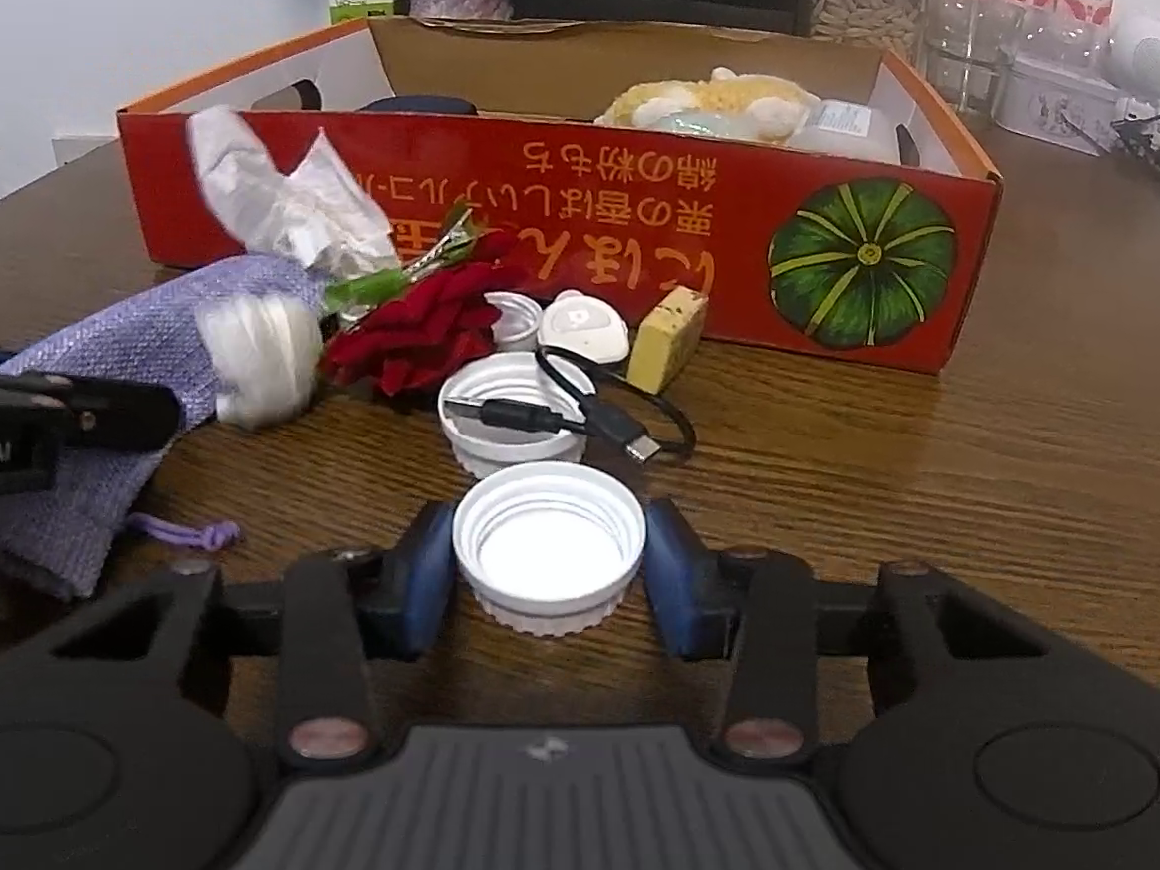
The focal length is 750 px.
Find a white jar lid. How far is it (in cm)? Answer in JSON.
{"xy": [551, 540], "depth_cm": 14.4}
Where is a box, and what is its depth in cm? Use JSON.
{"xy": [623, 216], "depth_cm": 22.9}
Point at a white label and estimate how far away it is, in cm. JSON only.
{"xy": [839, 117], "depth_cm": 25.1}
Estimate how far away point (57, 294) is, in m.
0.29
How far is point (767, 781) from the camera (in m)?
0.05
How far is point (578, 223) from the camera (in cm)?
23.5
